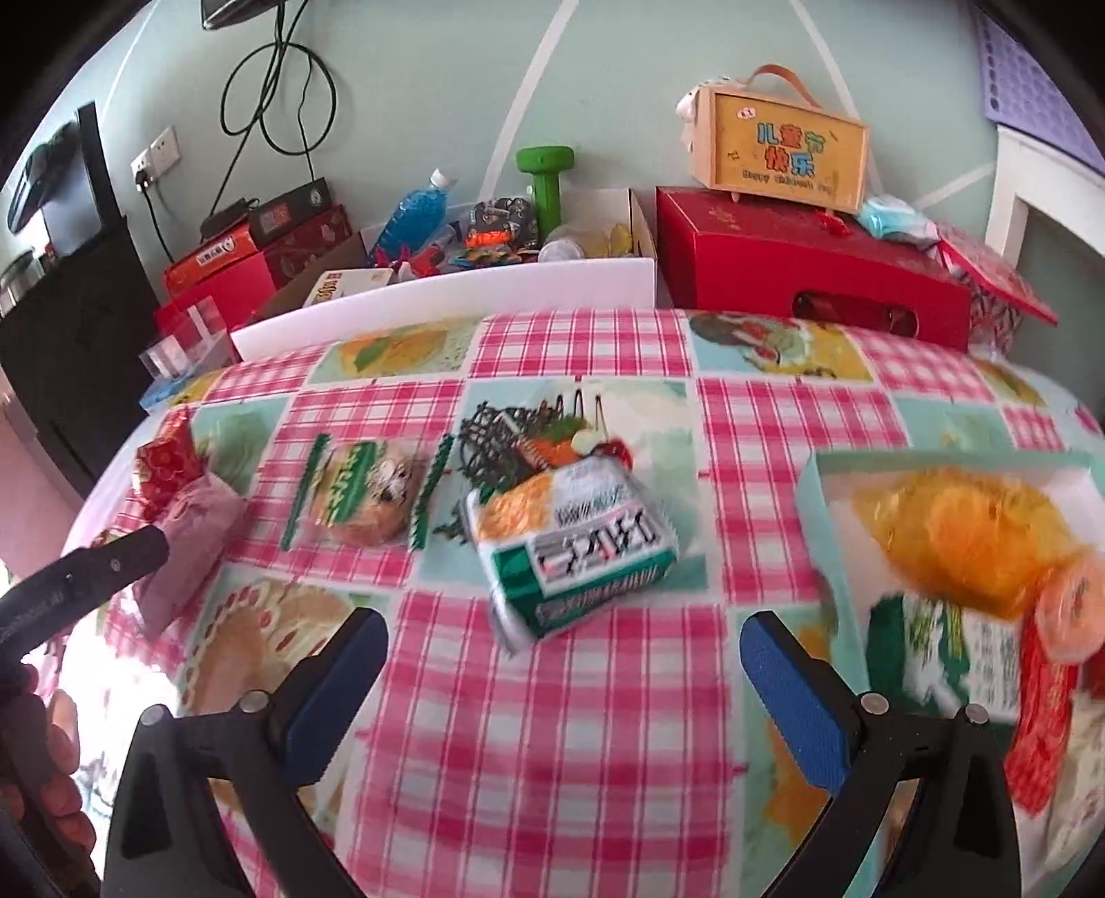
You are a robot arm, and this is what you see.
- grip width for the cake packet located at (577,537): 0.061 m
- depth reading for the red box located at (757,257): 0.288 m
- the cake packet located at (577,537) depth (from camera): 0.140 m
